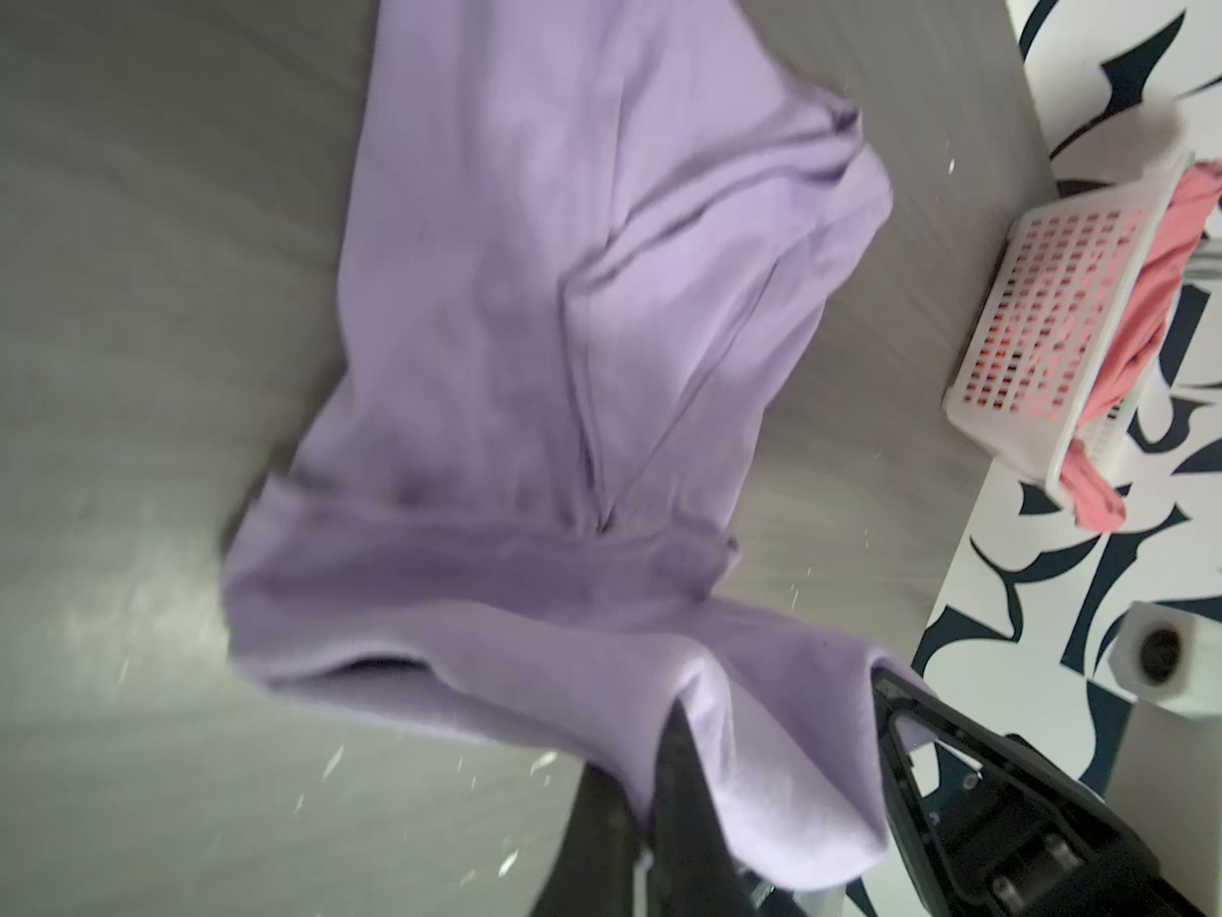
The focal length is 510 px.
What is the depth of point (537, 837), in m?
0.294
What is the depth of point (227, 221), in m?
0.139
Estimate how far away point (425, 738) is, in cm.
22.7
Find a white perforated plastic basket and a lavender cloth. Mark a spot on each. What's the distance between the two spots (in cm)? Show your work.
White perforated plastic basket: at (1078, 246), depth ≈ 41.8 cm
Lavender cloth: at (620, 202), depth ≈ 21.1 cm
Difference across the image ≈ 37.2 cm
Depth difference = 41.8 - 21.1 = 20.7 cm
Total distance = √(difference across the image² + depth difference²) = √(37.2² + 20.7²) = 42.6 cm
